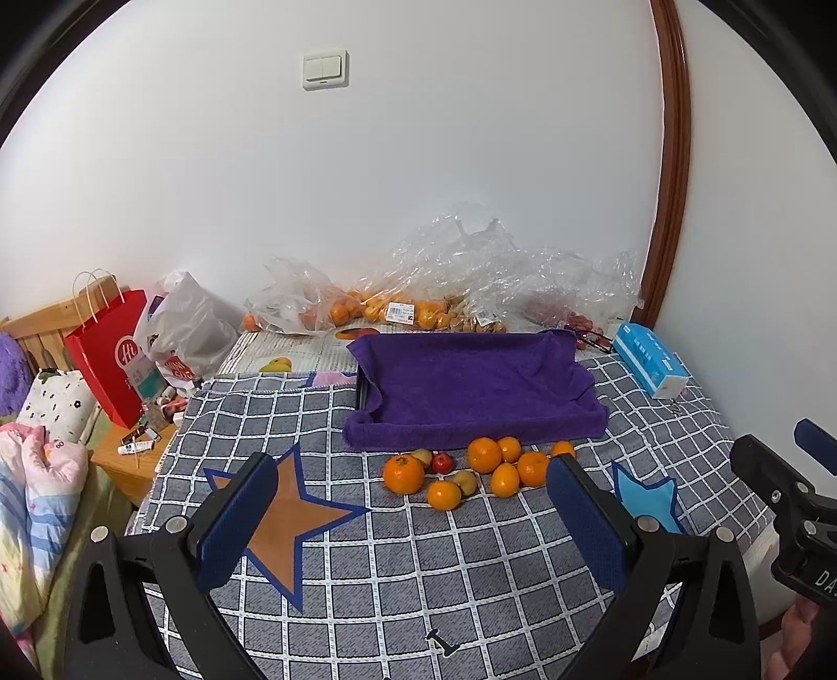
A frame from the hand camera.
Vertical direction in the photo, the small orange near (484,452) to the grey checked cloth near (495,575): down.
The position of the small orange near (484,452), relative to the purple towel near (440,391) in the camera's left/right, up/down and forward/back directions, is 39 mm right, 57 mm down and 123 mm back.
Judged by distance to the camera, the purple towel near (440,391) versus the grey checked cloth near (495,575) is farther.
